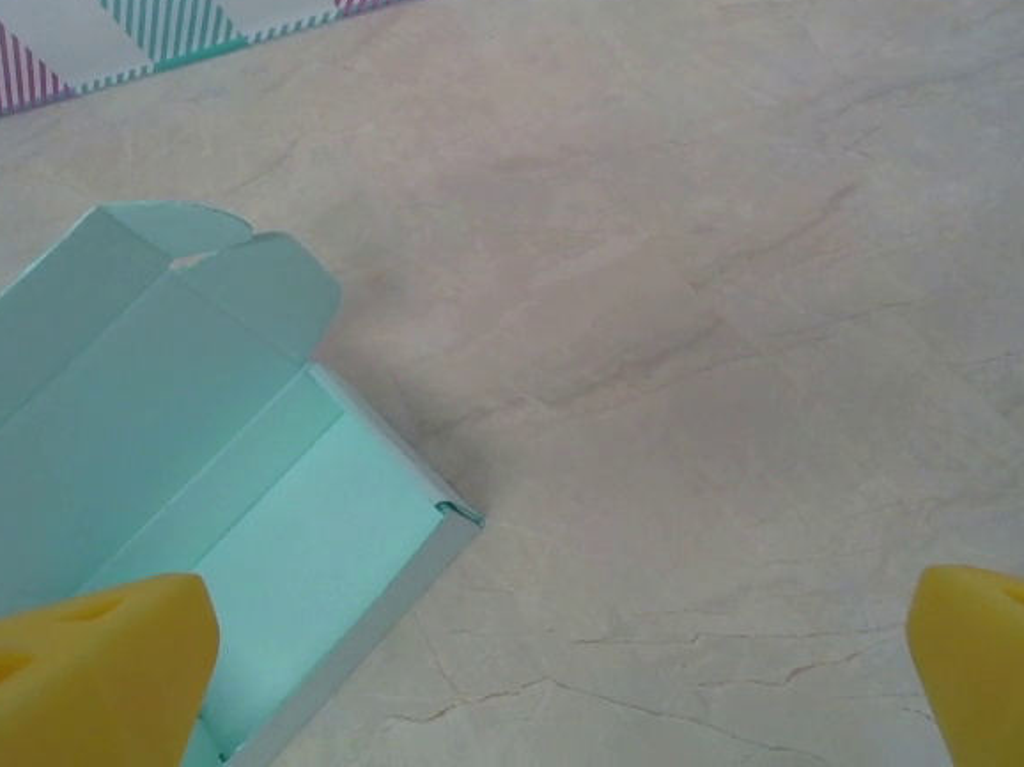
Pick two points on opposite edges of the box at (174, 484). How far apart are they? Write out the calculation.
True size ≈ 16.6 cm
Edge pixels: (76, 594), (339, 301)
Size in the image = √((339 - 76)² + (594 - 301)²) = 394 px
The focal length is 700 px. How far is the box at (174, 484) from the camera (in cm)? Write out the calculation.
Distance = focal length · true size / size in the image = 700 · 16.6 / 394 = 29.5 cm
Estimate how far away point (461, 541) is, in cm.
29.9
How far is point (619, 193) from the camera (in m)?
0.38
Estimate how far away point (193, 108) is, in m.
0.52
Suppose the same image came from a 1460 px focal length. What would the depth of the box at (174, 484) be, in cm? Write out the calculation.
Distance = focal length · true size / size in the image = 1460 · 16.6 / 394 = 61.5 cm
